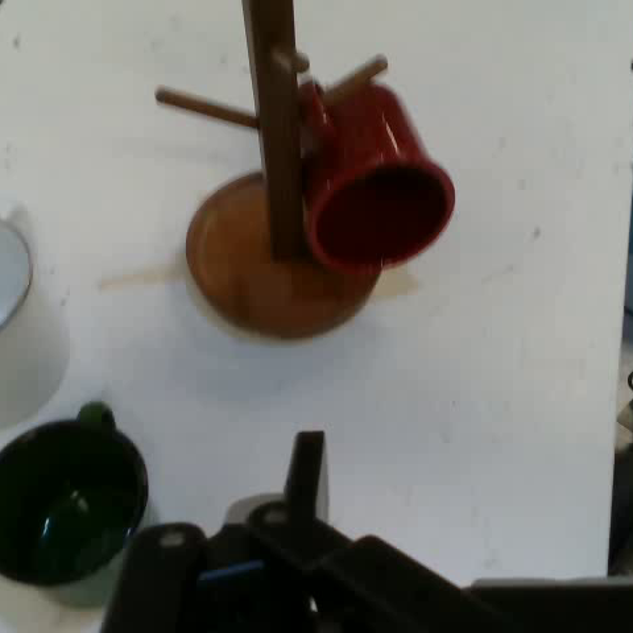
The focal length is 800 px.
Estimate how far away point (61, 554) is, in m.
0.484
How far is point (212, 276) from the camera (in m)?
0.580
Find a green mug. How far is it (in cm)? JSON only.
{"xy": [60, 497], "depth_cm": 50.0}
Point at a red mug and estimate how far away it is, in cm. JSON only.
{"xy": [379, 201], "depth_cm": 58.1}
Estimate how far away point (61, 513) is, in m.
0.497
